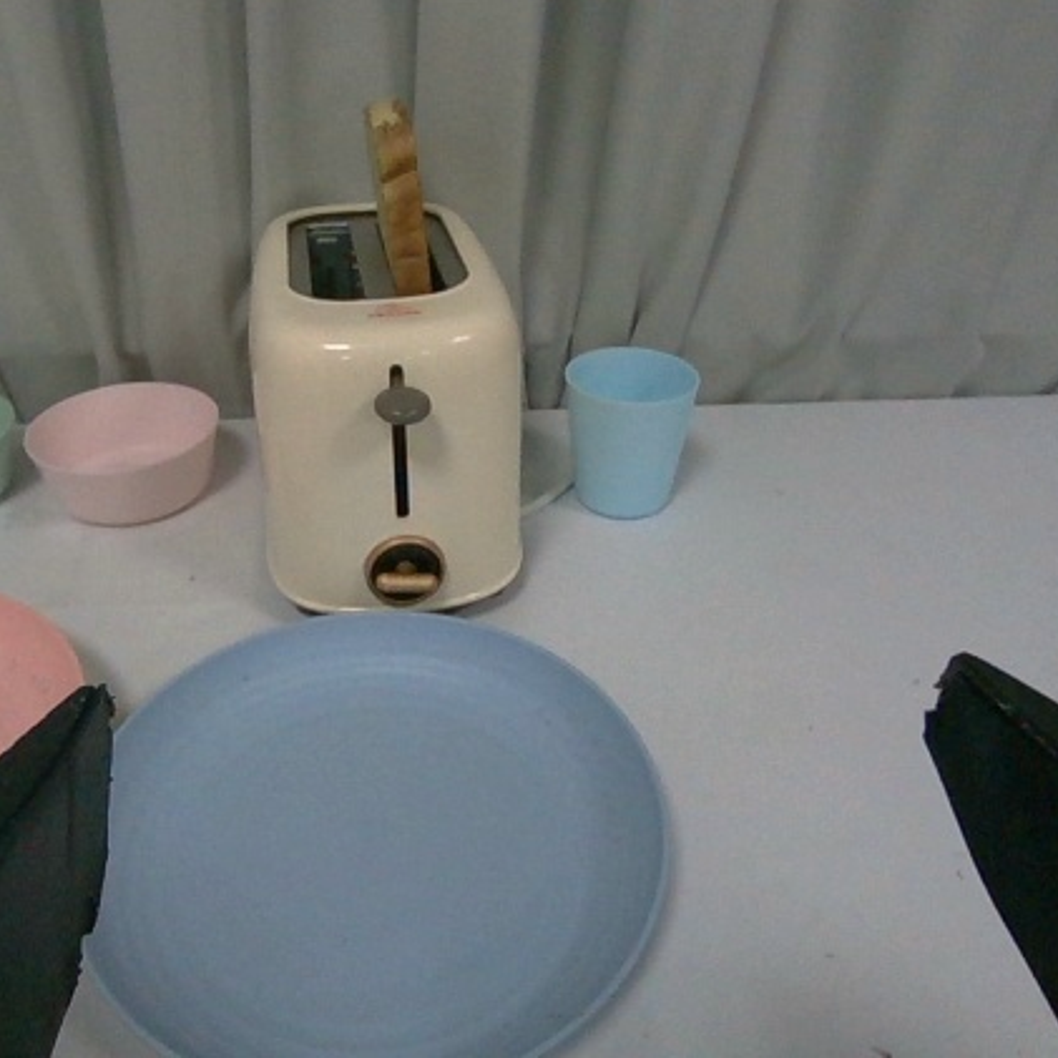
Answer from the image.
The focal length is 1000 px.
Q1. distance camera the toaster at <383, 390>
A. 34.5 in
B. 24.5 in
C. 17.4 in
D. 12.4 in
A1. C

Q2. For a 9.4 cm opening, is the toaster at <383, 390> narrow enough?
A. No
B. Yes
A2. A

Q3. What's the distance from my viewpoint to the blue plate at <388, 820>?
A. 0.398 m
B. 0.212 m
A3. A

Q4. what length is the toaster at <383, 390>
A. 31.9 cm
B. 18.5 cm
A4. B

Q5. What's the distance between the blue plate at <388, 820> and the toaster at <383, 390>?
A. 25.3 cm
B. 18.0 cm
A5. B

